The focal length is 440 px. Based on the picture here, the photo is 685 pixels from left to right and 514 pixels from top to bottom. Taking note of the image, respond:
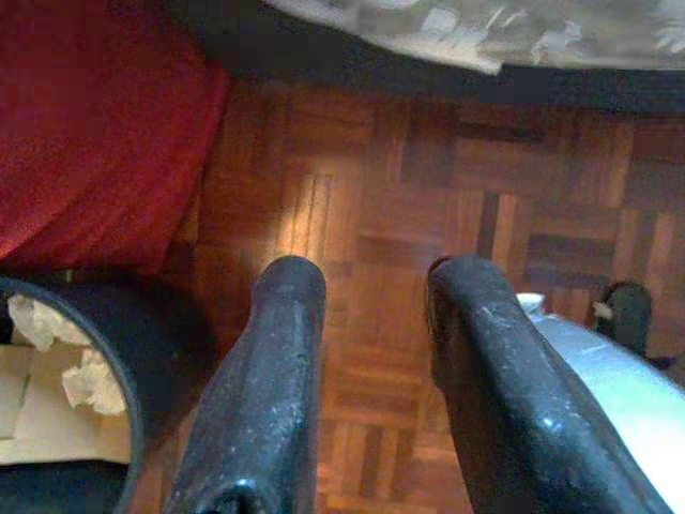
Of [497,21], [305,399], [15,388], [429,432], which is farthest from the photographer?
[429,432]

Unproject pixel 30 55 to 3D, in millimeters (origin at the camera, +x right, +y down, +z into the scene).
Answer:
(-258, -167, 355)

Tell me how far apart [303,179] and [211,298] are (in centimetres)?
23.9

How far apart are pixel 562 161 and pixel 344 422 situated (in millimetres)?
518

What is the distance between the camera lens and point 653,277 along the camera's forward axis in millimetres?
619

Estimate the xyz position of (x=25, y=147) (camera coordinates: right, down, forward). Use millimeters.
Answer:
(-282, -97, 381)

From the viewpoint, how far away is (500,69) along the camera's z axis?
44.2cm

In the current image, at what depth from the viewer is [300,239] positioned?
0.670 m

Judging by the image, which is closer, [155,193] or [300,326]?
[300,326]

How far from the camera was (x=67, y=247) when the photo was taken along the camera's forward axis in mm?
471

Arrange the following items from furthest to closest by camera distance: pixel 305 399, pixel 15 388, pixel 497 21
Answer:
pixel 15 388 → pixel 497 21 → pixel 305 399

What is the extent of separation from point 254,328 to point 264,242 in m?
0.614

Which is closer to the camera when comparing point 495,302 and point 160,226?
point 495,302

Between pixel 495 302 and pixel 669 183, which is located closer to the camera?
pixel 495 302

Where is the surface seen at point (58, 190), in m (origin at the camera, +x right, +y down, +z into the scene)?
(-0.282, -0.066, 0.424)

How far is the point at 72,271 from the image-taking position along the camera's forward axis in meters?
0.492

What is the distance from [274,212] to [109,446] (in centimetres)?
38.8

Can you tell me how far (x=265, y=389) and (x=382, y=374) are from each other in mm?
641

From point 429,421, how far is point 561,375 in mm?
665

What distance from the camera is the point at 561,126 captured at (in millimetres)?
620

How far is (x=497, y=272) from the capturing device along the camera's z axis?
3.45 inches

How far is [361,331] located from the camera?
0.670 m

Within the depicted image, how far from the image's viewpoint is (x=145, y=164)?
20.25 inches
